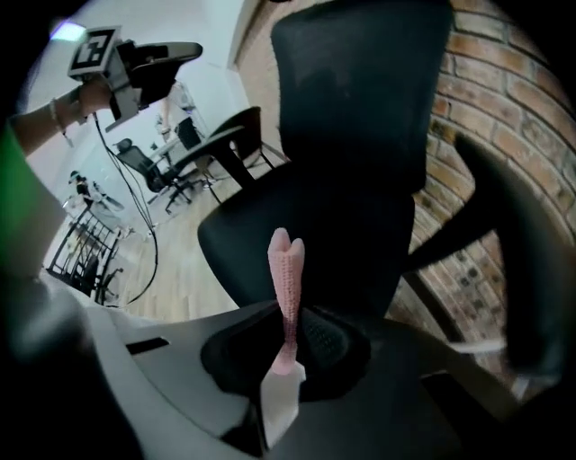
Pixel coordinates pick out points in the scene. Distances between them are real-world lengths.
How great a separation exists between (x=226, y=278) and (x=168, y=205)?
2079 mm

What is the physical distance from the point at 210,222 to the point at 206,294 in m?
0.646

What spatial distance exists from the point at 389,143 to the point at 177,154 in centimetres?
264.3

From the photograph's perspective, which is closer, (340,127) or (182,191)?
(340,127)

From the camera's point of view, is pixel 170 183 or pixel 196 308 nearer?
pixel 196 308

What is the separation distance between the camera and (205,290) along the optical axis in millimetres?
755

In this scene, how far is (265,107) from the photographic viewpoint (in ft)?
4.089

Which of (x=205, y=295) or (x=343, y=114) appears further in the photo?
(x=205, y=295)

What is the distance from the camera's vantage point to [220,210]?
0.383 meters

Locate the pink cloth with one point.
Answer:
[285,269]

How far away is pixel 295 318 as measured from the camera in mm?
100

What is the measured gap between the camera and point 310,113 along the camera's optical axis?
1.076 feet

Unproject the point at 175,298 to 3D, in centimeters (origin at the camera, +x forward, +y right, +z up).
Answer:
(74.5, -84.0, -49.5)

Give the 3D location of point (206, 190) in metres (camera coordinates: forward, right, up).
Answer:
(1.605, -1.126, 0.535)

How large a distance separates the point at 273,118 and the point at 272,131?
22.8 centimetres

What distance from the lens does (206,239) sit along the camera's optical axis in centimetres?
34.2

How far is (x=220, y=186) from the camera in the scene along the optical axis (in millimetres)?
1551

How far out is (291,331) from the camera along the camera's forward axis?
10.1 centimetres
